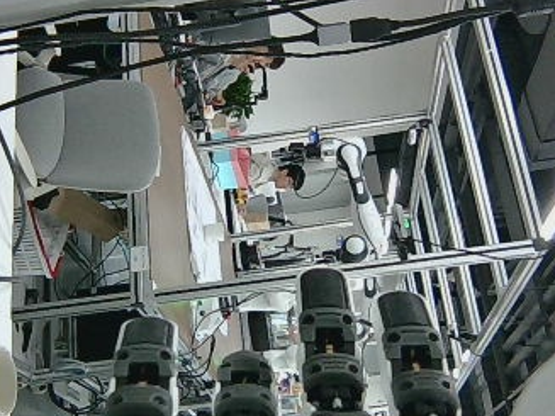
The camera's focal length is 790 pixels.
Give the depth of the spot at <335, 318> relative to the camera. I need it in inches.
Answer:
11.0 in
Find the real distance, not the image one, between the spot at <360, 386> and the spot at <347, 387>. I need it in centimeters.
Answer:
0.4 cm
